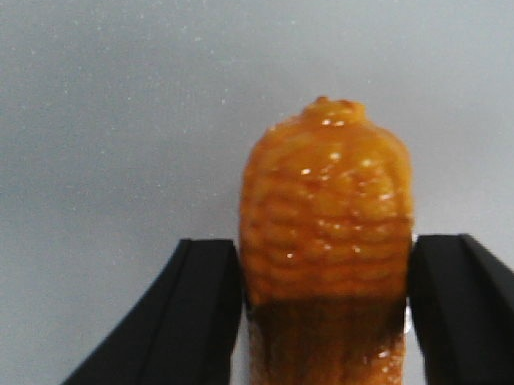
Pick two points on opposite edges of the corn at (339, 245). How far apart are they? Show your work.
Actual size ≈ 3.8 cm
Endpoints: (240, 245), (410, 245)
Apparent size = 410 − 240 = 170 px
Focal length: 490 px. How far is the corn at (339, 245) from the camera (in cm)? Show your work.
Depth = focal length × actual size / apparent size = 490 × 3.8 / 170 = 11.0 cm
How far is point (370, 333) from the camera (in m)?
0.106
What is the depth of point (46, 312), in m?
0.145
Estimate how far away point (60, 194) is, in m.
0.141
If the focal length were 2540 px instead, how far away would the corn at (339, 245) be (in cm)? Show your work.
Depth = focal length × actual size / apparent size = 2540 × 3.8 / 170 = 56.8 cm
